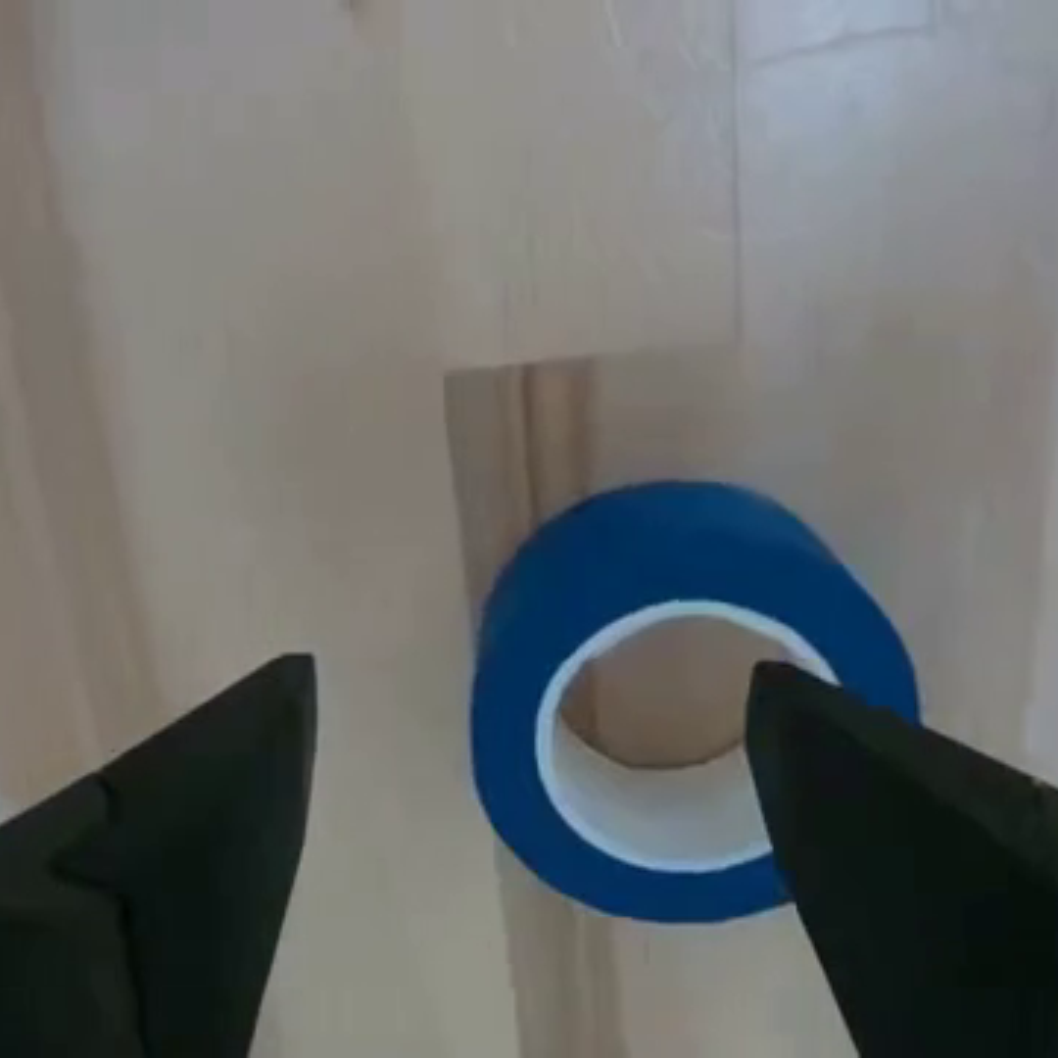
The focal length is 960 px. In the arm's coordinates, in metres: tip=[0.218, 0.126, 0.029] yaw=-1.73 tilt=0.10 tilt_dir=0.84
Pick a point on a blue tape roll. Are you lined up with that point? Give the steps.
Blue tape roll: pixel (674, 548)
Going straight down, the gripper lands at: (536, 632)
Gap right in the picture ≈ 0.017 m
Gap up in the picture ≈ 0.012 m
Picture right, in the arm's axes = (cos(yaw), sin(yaw)) = (cos(-1.73), sin(-1.73)) = (-0.159, -0.987)
Picture up, in the arm's axes = (-sin(yaw), cos(yaw)) = (0.987, -0.159)
Move = gap right × picture right + gap up × picture up = 0.017 × (-0.159, -0.987) + 0.012 × (0.987, -0.159) = (0.009, -0.019) m
New position = tip + move = (0.218, 0.126) + (0.009, -0.019) = (0.227, 0.107) m
Length of the move = √(0.009² + (-0.019)²) = 0.021 m
Lined up (within 0.02 m)? 0.021 ≥ 0.02, so no
